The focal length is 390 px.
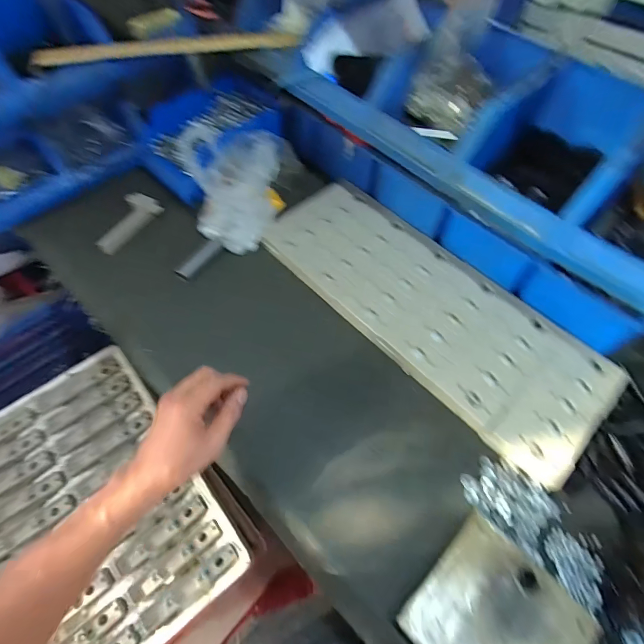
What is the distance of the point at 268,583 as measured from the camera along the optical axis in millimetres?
1053

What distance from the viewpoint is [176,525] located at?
660 mm

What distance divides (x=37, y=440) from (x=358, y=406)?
1.964 feet

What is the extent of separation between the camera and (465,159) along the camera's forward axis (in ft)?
1.671

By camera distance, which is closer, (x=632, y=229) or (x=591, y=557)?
(x=591, y=557)

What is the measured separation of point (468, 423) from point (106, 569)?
1.988ft

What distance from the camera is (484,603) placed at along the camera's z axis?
0.410m

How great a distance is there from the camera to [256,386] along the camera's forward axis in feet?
1.898

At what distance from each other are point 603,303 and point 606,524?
27.5cm

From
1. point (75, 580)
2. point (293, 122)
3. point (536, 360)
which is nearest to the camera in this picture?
point (75, 580)

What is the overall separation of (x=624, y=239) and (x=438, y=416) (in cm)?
33.0

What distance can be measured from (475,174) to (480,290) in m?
0.183

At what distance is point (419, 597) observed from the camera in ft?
1.328

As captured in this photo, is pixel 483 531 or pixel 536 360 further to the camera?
pixel 536 360

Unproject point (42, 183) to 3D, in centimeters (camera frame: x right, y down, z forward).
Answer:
(-48.8, -24.2, 69.0)

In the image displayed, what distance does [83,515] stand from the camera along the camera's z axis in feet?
1.263

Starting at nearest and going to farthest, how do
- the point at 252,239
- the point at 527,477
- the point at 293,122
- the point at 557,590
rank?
the point at 557,590 → the point at 527,477 → the point at 252,239 → the point at 293,122

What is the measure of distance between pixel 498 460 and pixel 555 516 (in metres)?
0.085

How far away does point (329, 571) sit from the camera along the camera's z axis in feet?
1.438

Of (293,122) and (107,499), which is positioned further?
(293,122)

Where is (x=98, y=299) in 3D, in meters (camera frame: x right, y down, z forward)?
(-0.348, -0.035, 0.615)

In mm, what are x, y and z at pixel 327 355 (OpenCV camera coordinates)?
(8, 51, 596)

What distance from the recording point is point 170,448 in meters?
0.399
